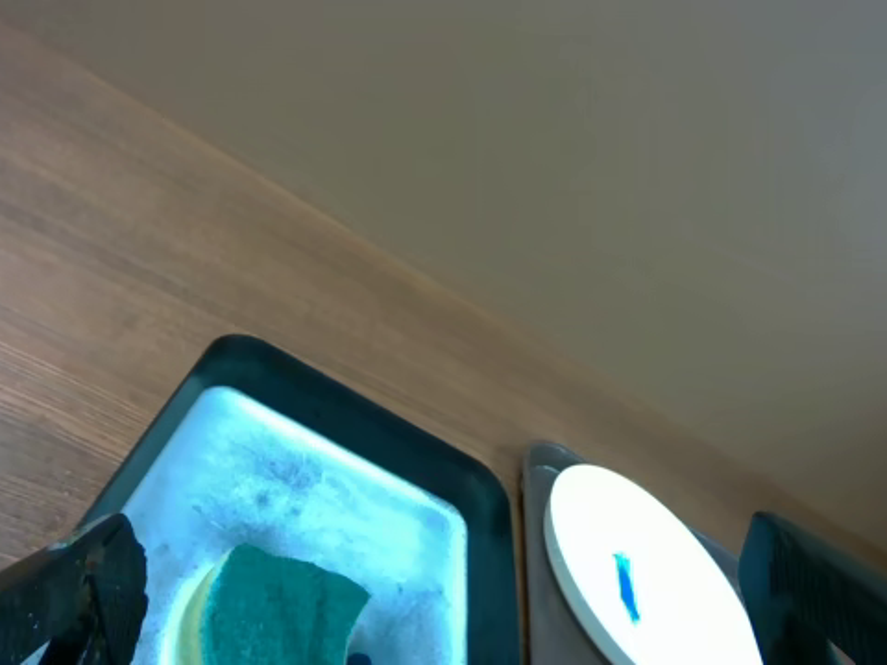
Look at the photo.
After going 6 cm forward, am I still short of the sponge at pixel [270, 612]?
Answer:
Yep.
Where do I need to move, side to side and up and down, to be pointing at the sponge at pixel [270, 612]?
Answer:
Left: 6.3 cm, then down: 11.7 cm.
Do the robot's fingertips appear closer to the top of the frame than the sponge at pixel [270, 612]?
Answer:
Yep.
